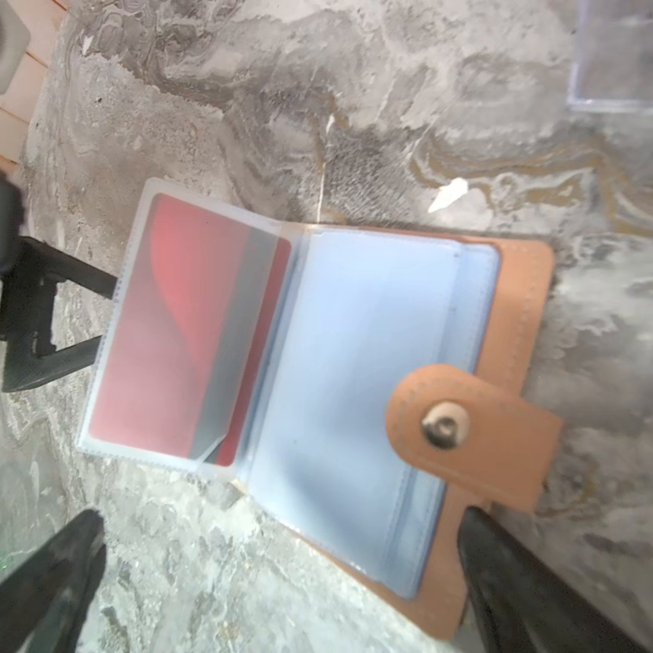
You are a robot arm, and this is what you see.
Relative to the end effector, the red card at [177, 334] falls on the left.
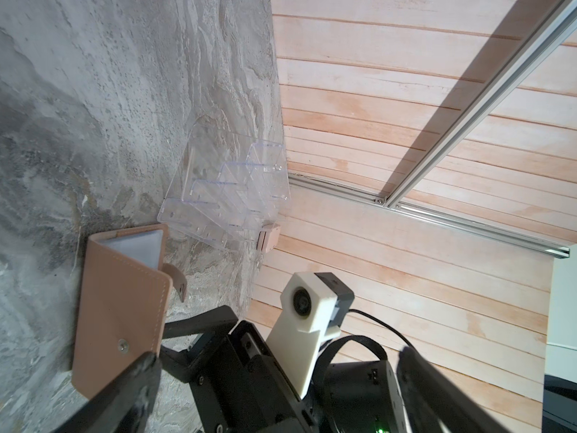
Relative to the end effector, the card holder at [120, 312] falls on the left.
